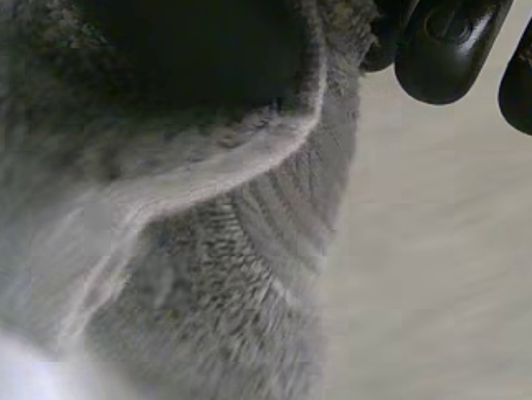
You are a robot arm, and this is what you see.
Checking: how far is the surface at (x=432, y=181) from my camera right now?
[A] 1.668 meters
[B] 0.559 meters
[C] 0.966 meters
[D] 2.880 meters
[B] 0.559 meters
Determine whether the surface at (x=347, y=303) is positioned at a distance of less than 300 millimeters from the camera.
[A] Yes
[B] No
[B] No
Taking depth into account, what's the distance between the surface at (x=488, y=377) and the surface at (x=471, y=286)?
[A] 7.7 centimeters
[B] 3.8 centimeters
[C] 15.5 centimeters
[A] 7.7 centimeters
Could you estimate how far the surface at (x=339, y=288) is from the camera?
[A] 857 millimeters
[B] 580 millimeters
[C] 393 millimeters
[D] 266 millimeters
[B] 580 millimeters
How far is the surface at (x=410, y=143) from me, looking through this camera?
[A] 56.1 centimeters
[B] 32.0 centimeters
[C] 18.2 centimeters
[A] 56.1 centimeters
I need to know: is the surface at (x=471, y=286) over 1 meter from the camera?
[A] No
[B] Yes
[A] No
